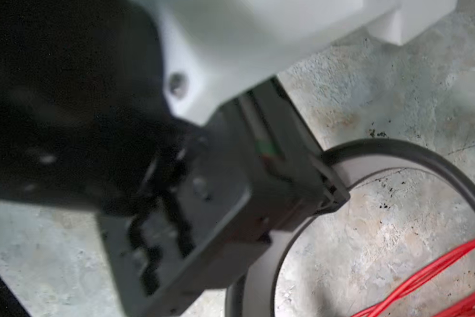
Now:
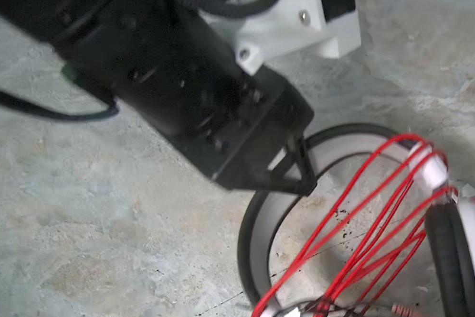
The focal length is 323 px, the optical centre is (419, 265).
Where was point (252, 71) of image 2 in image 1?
moved
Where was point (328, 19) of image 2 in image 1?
moved
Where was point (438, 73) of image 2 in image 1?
out of view
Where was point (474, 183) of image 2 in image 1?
out of view
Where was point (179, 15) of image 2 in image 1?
moved
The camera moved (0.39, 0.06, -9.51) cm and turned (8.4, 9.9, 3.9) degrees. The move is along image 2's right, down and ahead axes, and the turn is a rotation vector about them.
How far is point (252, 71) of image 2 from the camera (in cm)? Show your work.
Same point in image 1: it moved, so can't triangulate
Depth: about 17.7 cm
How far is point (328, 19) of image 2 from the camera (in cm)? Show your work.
Same point in image 1: it moved, so can't triangulate
Depth: about 20.0 cm
